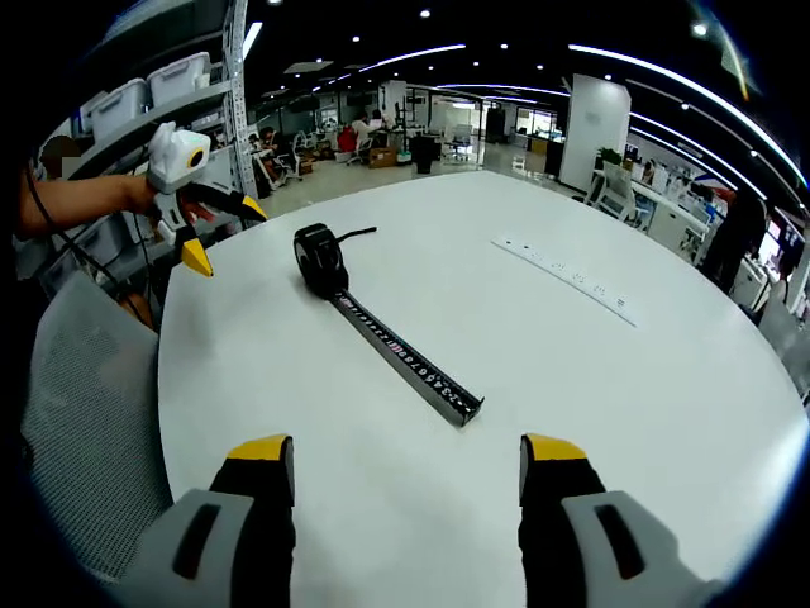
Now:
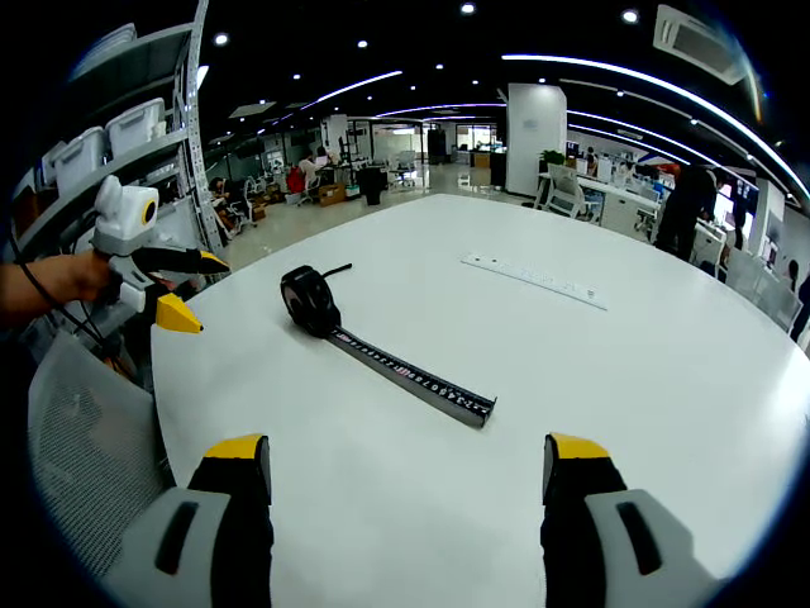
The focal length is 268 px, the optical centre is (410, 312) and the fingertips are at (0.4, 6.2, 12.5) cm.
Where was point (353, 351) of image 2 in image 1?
[352, 317]
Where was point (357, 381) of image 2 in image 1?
[350, 351]
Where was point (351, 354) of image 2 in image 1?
[349, 320]
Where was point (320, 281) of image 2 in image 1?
[330, 241]
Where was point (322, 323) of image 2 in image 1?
[327, 284]
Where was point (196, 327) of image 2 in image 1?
[208, 273]
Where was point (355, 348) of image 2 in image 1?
[354, 315]
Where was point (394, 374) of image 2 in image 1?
[386, 349]
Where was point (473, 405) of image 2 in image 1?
[458, 400]
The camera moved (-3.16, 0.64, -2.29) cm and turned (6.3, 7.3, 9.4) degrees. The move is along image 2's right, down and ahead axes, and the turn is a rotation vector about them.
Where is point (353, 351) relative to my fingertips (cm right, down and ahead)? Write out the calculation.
Same point in image 1: (352, 317)
Lens distortion: small
Without the rotation = (352, 317) rotated by (-6.3, -7.3, -9.4) degrees = (319, 360)
Shift in x = 319 − 353 = -34 px
Pixels from centre = 319 − 410 = -91 px
Depth = (focal length × move right − pixels from centre × move ahead) / shift = (268 × (-3.16) − (-91) × (-2.29)) / (-34) = (-846.88 − 208.39) / (-34) = -1055.27 / (-34) = 31.0 cm
Right of the camera = (x − centre x) × depth / focal length = (353 − 410) × 31.0 / 268 = -6.6 cm
Down from the camera = (y − centre y) × depth / focal length = (351 − 312) × 31.0 / 268 = 4.5 cm
Offset = (right, down, depth) − fingertips = (-6.6, 4.5, 31.0) − (0.4, 6.2, 12.5) = (-7.0, -1.7, 18.5) cm
Between the fingers? no
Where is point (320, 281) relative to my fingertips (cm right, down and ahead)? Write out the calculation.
Same point in image 1: (330, 241)
Lens distortion: small
Without the rotation = (330, 241) rotated by (-6.3, -7.3, -9.4) degrees = (285, 286)
Shift in x = 285 − 320 = -35 px
Pixels from centre = 285 − 410 = -125 px
Depth = (focal length × move right − pixels from centre × move ahead) / shift = (268 × (-3.16) − (-125) × (-2.29)) / (-35) = (-846.88 − 286.25) / (-35) = -1133.13 / (-35) = 32.4 cm
Right of the camera ≈ -11.2 cm
Down from the camera ≈ -3.9 cm
Offset = (right, down, depth) − fingertips = (-11.2, -3.9, 32.4) − (0.4, 6.2, 12.5) = (-11.6, -10.1, 19.9) cm
Between the fingers? no
